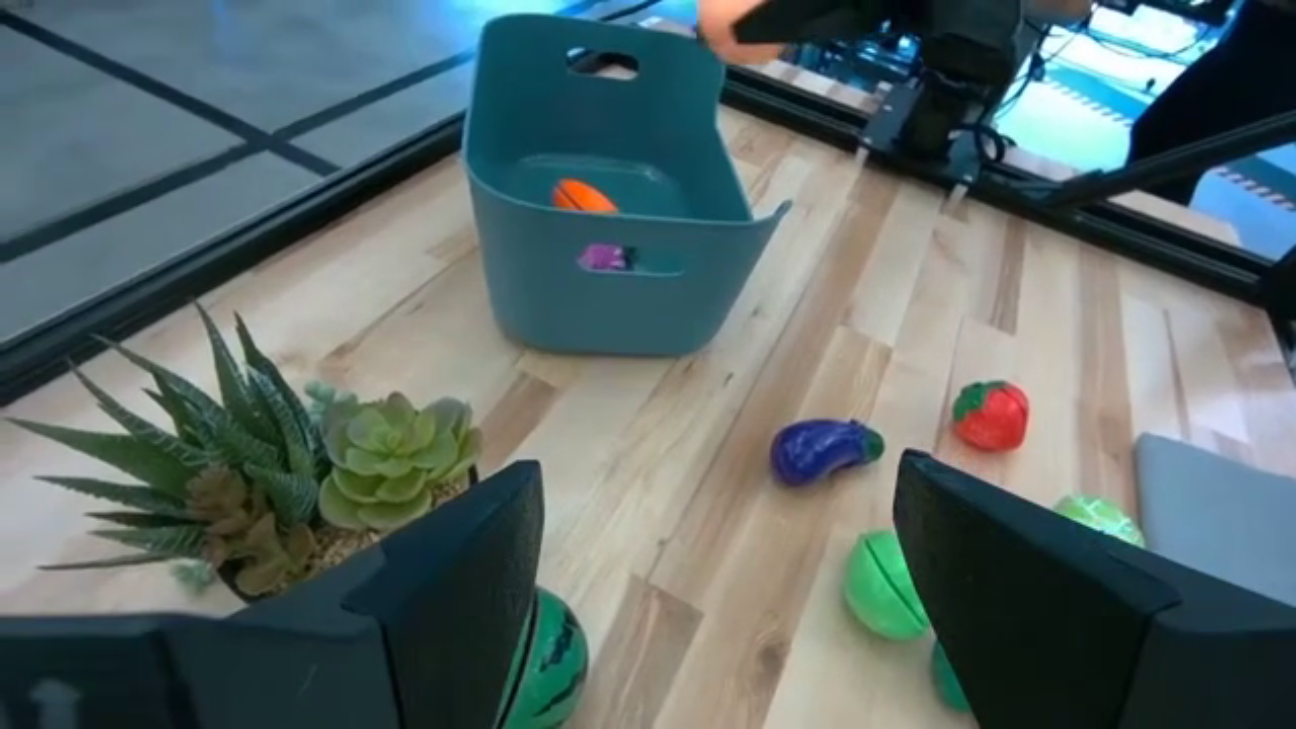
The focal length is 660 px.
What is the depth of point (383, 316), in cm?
42.4
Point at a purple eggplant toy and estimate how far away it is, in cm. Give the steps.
Location: (821, 446)
Edge pixels: (816, 420), (833, 470)
Apparent size = sqrt((833 - 816)**2 + (470 - 420)**2) = 53 px
True size ~ 3.0 cm
Distance = focal length * true size / apparent size = 660 * 3.0 / 53 = 37.4 cm
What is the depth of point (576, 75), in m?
0.539
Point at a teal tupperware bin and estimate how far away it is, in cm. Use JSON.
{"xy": [622, 134], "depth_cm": 57.5}
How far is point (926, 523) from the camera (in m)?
0.094
